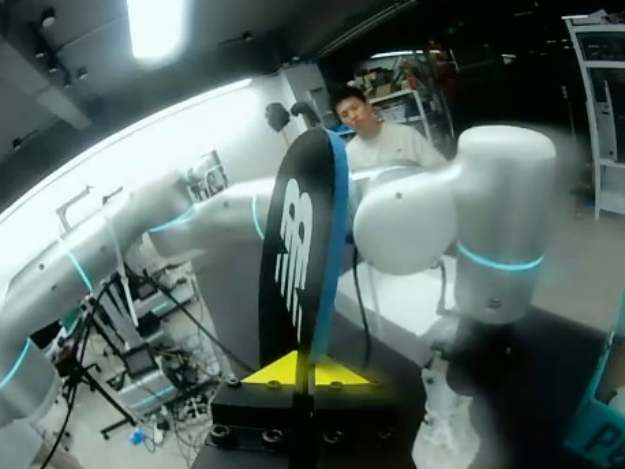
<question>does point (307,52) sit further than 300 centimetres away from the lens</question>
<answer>yep</answer>
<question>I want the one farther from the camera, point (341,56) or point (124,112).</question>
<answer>point (341,56)</answer>
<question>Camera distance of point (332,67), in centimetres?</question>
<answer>about 491 centimetres</answer>
